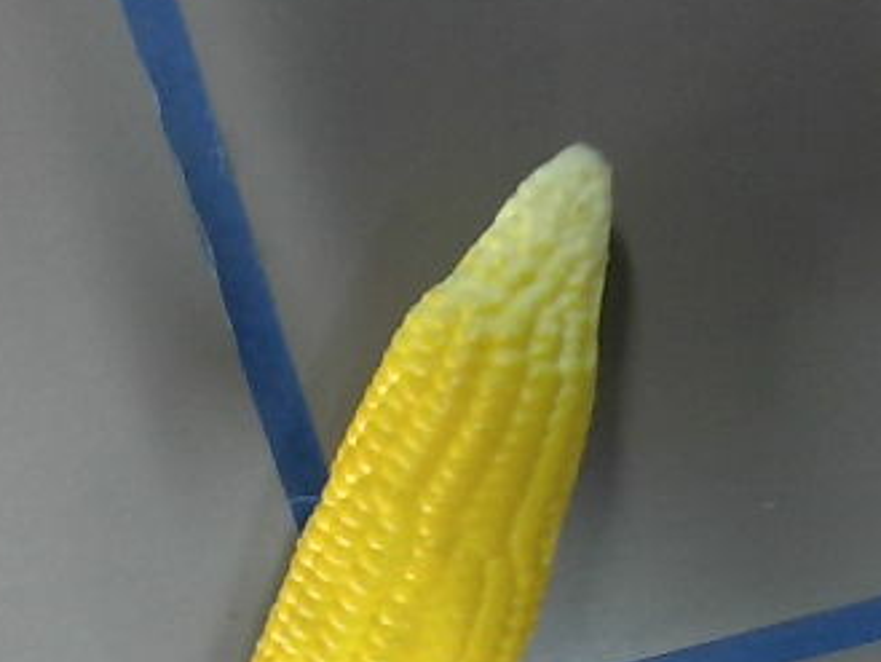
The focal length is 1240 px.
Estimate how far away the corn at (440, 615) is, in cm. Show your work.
Actual size ≈ 4.5 cm
Endpoints: (293, 561), (524, 647)
Apparent size = √((524 - 293)² + (647 - 561)²) = 246 px
Distance from the camera = focal length × actual size / apparent size = 1240 × 4.5 / 246 = 22.7 cm
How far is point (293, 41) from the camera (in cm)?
23.3
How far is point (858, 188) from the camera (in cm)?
24.5
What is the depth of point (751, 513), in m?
0.26
